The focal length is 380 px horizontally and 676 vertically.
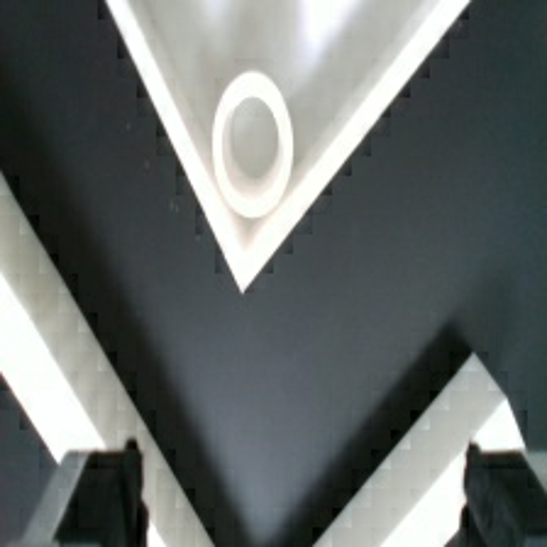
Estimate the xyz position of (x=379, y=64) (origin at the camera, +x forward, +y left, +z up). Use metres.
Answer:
(0.169, -0.045, 0.050)

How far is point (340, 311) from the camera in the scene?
197mm

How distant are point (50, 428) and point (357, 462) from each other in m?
0.152

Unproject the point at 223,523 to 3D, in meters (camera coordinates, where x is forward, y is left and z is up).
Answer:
(0.214, 0.030, -0.079)

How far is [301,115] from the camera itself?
17.9 centimetres

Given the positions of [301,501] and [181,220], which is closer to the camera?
[181,220]

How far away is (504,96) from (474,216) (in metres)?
0.034

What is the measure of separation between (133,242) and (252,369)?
0.226 ft

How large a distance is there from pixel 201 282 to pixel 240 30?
0.228 feet

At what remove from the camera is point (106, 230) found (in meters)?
0.185

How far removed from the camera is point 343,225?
0.190 metres

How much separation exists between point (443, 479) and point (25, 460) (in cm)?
21.2

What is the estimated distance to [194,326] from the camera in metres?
0.194

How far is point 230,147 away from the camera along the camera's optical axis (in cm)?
17.7

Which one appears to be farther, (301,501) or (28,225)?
(301,501)

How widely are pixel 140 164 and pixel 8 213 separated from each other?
59mm

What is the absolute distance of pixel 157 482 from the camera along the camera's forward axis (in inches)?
7.56

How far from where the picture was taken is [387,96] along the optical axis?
0.152 metres

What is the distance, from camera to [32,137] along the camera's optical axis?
177 mm

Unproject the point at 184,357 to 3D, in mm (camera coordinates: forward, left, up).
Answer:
(196, 47, -25)

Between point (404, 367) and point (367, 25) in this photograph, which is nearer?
point (367, 25)
